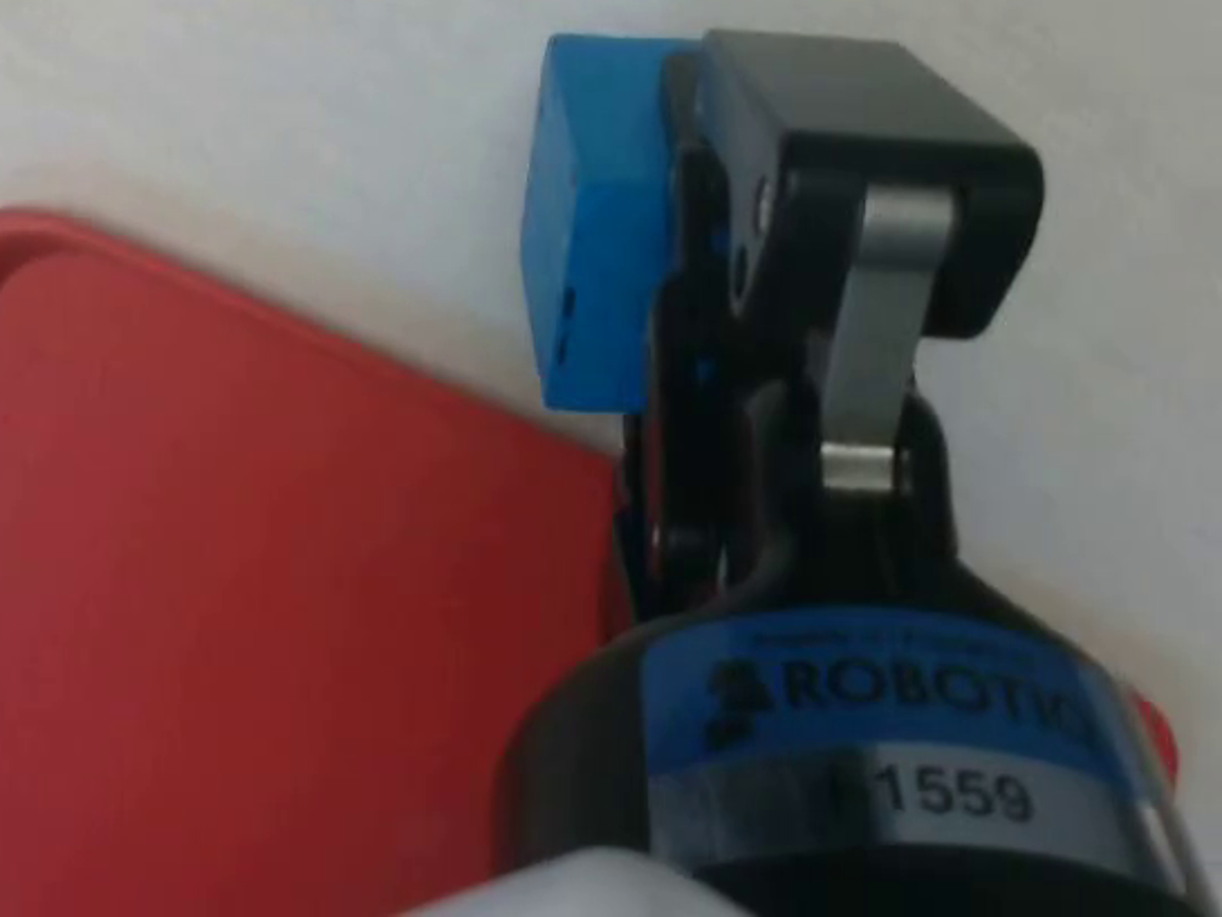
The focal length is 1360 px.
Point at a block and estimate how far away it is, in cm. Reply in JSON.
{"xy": [593, 252], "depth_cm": 23.7}
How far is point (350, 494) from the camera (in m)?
0.344
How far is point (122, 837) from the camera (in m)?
0.390
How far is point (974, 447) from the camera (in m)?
0.347
